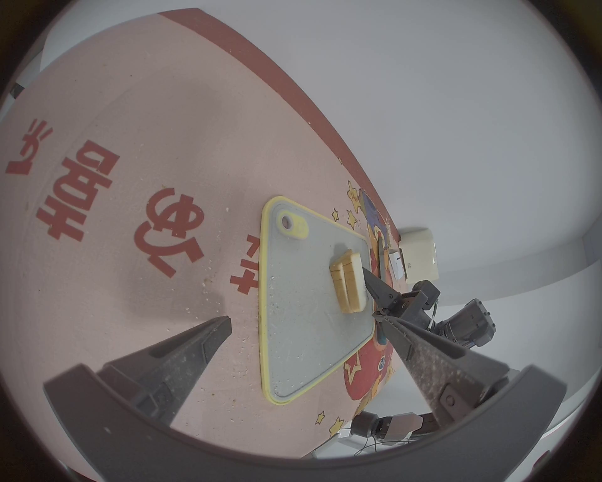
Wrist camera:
Say whether pixel (x=219, y=141) is located less than 8 in from the camera that shot this. Return a boolean.
true
If you stretched a string from pixel (x=156, y=290) straight to pixel (x=313, y=287), how long would it be (inches)? Number only.
5.3
how far is pixel (x=275, y=351) from pixel (x=219, y=141) in real life
(Unit: inches) Number only.
6.8
